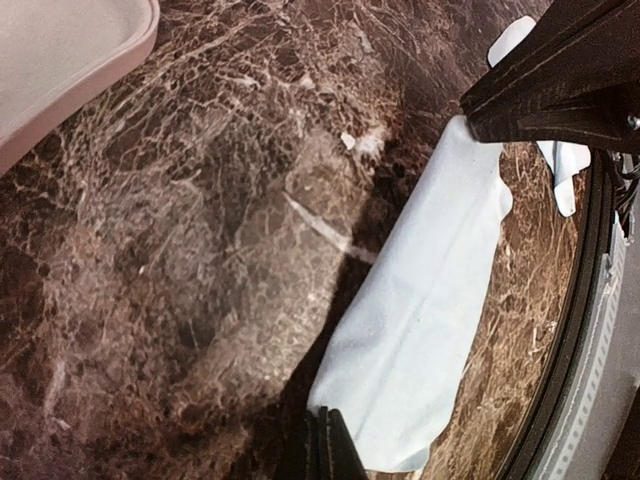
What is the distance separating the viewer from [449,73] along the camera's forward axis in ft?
0.468

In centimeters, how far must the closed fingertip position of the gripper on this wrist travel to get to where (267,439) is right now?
1.7

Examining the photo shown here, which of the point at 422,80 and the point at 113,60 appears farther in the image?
the point at 422,80

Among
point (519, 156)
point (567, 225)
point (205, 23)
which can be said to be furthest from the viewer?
point (567, 225)

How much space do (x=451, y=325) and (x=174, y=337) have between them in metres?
0.101

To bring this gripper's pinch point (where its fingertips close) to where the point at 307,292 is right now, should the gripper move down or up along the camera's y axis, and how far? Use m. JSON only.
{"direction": "up", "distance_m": 0.039}

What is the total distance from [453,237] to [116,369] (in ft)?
0.402

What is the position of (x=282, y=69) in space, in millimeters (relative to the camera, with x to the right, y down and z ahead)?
(-10, -57, 105)

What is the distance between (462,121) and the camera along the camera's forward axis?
0.115 m

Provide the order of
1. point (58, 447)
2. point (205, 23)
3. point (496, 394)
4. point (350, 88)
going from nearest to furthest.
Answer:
point (58, 447), point (205, 23), point (350, 88), point (496, 394)

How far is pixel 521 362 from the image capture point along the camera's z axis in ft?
0.500

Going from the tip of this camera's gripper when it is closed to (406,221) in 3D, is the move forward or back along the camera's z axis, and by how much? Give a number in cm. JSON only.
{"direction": "forward", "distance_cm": 2.0}

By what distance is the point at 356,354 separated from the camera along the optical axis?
0.340 ft

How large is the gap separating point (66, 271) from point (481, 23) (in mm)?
241

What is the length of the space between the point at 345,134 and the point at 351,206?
0.082 feet

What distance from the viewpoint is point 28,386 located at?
65 millimetres

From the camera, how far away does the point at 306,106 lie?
0.107 m

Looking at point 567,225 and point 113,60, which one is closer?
point 113,60

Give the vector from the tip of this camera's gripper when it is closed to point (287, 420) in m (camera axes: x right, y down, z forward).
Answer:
(-0.010, 0.001, 0.004)

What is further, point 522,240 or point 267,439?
point 522,240

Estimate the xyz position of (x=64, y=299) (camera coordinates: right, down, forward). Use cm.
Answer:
(-6.4, 1.5, 7.3)

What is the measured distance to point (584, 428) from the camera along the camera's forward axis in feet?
0.645

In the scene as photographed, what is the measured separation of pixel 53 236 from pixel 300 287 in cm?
7.2

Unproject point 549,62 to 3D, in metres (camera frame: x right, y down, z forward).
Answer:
(0.071, -0.053, 0.075)

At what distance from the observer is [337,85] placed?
0.372 ft

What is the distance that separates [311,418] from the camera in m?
0.088

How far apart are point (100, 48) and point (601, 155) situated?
0.378 m
